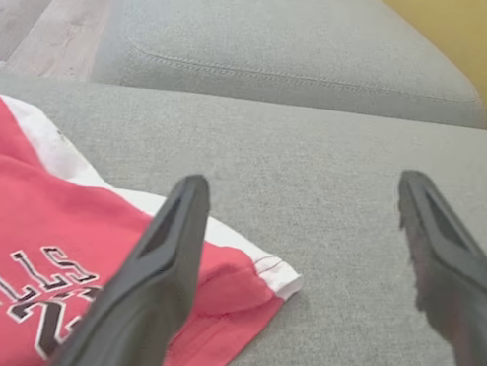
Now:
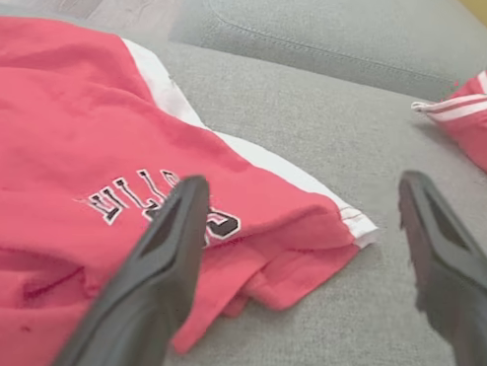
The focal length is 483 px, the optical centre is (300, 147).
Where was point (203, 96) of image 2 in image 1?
[108, 144]
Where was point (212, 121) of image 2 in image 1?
[117, 173]
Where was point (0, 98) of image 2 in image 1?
out of view
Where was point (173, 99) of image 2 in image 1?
[64, 156]
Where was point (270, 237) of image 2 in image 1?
hidden
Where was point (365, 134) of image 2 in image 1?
[290, 164]
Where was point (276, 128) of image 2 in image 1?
[190, 171]
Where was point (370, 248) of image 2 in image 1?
[295, 297]
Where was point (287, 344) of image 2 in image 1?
out of view
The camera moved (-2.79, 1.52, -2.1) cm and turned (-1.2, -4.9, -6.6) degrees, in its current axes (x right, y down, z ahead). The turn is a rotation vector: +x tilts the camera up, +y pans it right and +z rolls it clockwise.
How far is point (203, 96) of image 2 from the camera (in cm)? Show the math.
In image 1: (108, 144)
Lens distortion: small
Without the rotation = (108, 144) rotated by (1.2, 4.9, 6.6) degrees = (156, 115)
Parallax in x = 156 - 203 = -47 px
Pixels from centre = 156 - 300 = -144 px
Depth = (focal length * move right - pixels from centre * move ahead) / parallax = (483 * (-2.79) - (-144) * (-2.1)) / (-47) = (-1347.57 - 302.4) / (-47) = -1649.97 / (-47) = 35.1 cm
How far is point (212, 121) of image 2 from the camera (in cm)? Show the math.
In image 1: (117, 173)
Lens distortion: small
Without the rotation = (117, 173) rotated by (1.2, 4.9, 6.6) degrees = (162, 144)
Parallax in x = 162 - 212 = -50 px
Pixels from centre = 162 - 300 = -138 px
Depth = (focal length * move right - pixels from centre * move ahead) / parallax = (483 * (-2.79) - (-138) * (-2.1)) / (-50) = (-1347.57 - 289.8) / (-50) = -1637.37 / (-50) = 32.7 cm
